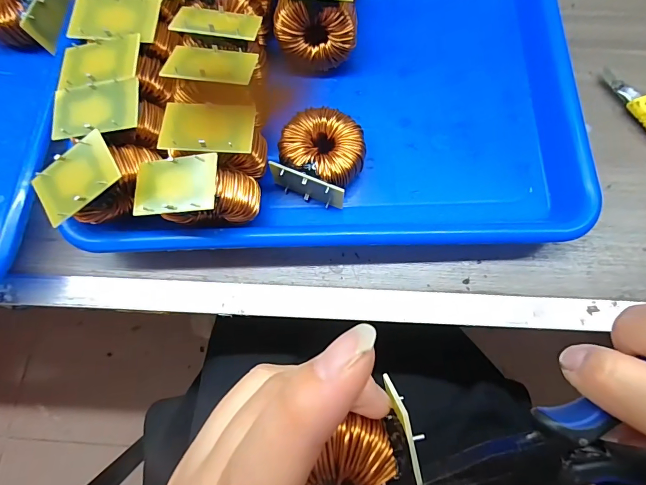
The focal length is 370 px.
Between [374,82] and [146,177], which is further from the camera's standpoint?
[374,82]

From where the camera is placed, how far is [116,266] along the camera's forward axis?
256 mm

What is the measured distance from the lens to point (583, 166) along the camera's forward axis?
224 millimetres

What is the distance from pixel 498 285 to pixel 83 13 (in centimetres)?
30.4

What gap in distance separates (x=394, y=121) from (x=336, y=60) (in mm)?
60

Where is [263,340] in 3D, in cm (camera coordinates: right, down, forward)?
(-6.0, 10.1, 39.2)

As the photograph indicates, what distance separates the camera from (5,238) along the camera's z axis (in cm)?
23.0

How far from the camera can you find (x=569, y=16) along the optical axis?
0.28 meters

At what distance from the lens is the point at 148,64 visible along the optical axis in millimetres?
227

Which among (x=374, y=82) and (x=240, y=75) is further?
(x=374, y=82)

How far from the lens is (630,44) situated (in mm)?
270

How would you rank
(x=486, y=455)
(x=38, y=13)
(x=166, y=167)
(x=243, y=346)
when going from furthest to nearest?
1. (x=243, y=346)
2. (x=38, y=13)
3. (x=166, y=167)
4. (x=486, y=455)

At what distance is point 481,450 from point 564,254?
174mm

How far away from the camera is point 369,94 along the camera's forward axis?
0.27 metres

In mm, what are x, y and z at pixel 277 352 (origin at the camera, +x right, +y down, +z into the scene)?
(-46, 114, 393)

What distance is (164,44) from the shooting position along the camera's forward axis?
0.783ft

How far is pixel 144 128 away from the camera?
220 millimetres

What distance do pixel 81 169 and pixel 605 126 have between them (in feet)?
1.12

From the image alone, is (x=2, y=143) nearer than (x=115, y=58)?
No

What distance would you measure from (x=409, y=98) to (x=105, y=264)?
0.795 ft

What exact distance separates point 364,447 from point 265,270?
14.8 centimetres

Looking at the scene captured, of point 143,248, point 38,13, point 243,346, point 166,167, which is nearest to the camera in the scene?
point 166,167

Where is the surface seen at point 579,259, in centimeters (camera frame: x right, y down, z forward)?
(17.1, 1.1, 23.8)
